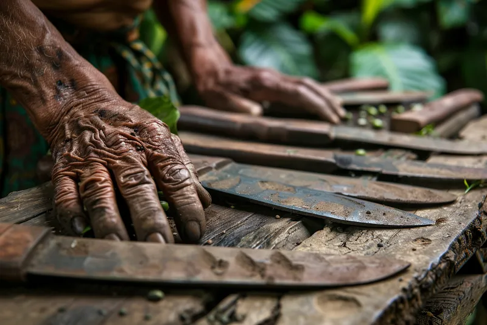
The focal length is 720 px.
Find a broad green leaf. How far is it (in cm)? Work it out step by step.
Position in the image: (398, 66)
Edge pixels: (352, 54), (443, 80)
Size in the image = sqrt((443 - 352)^2 + (80 - 54)^2) = 95 px
True size: about 17.1 cm
Distance from the camera = focal length * true size / size in the image = 720 * 17.1 / 95 = 129.6 cm
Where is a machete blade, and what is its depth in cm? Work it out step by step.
Position in the image: (201, 266)
Edge pixels: (0, 257), (405, 269)
Size in the image = sqrt((405 - 0)^2 + (269 - 257)^2) = 405 px
True size: about 28.3 cm
Distance from the camera = focal length * true size / size in the image = 720 * 28.3 / 405 = 50.3 cm
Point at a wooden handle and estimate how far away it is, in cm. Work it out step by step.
Position in the image: (259, 153)
Edge pixels: (181, 141), (336, 165)
Size in the image = sqrt((336 - 181)^2 + (165 - 141)^2) = 157 px
True size: about 15.5 cm
Distance from the camera = focal length * true size / size in the image = 720 * 15.5 / 157 = 71.1 cm
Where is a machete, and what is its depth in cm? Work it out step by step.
Position in the image: (329, 184)
Edge pixels: (199, 177), (455, 199)
Size in the image = sqrt((455 - 199)^2 + (199 - 177)^2) = 257 px
True size: about 22.7 cm
Distance from the camera = focal length * true size / size in the image = 720 * 22.7 / 257 = 63.6 cm
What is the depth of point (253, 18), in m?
1.48
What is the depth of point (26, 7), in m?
0.62
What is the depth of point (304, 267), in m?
0.50
